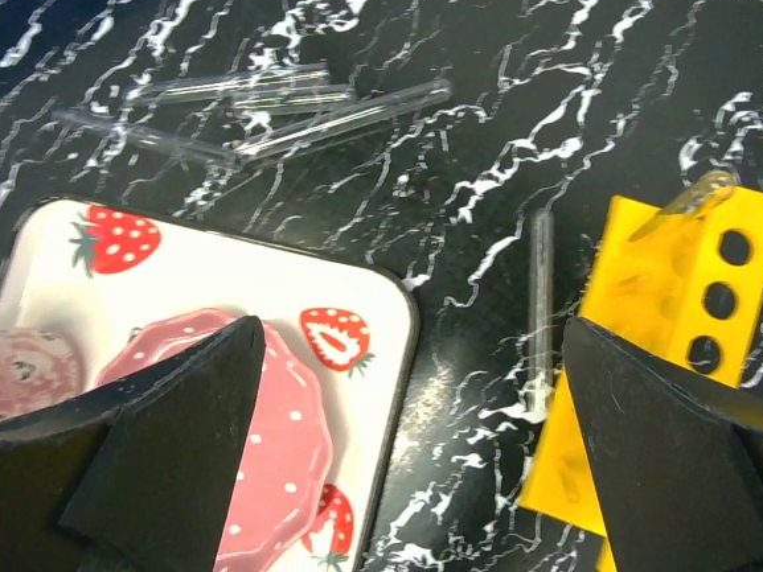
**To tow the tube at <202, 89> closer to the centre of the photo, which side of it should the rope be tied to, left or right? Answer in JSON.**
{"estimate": "right"}

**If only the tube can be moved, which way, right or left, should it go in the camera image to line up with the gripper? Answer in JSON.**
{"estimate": "right"}

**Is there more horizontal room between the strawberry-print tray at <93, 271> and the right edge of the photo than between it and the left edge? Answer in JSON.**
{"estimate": "yes"}

